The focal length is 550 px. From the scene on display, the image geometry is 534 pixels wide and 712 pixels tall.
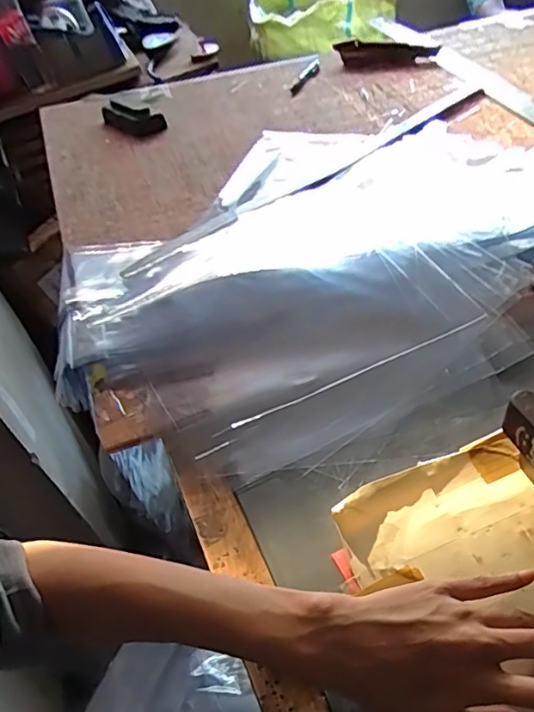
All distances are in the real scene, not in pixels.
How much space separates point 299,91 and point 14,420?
687 mm

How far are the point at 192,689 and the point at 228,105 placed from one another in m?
1.046

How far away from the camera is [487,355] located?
0.457 metres

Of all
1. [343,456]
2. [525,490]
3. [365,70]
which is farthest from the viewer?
[365,70]

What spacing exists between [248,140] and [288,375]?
1.502 ft

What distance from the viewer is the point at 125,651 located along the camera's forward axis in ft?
3.608

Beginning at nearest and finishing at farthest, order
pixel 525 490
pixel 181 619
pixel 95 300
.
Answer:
1. pixel 181 619
2. pixel 525 490
3. pixel 95 300

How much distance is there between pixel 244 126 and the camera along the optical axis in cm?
86.0

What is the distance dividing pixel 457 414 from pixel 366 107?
599 mm

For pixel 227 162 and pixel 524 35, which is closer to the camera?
pixel 227 162

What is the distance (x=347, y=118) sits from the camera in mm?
865

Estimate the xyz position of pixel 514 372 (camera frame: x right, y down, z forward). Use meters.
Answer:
(0.209, 0.016, 0.442)

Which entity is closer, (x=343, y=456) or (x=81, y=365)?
(x=343, y=456)

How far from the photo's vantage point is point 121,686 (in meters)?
1.057

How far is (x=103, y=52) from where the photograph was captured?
4.607 ft

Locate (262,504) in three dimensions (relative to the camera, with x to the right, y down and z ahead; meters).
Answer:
(-0.002, 0.110, 0.389)

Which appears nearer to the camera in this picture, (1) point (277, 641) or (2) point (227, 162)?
(1) point (277, 641)

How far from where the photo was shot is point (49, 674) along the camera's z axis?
1.042 m

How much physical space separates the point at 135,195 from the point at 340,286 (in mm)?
322

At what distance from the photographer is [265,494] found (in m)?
0.395

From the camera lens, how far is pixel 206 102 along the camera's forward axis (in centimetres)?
96.1

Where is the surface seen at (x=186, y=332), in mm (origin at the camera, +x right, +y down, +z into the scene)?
(-66, -13, 521)

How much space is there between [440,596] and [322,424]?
186 mm
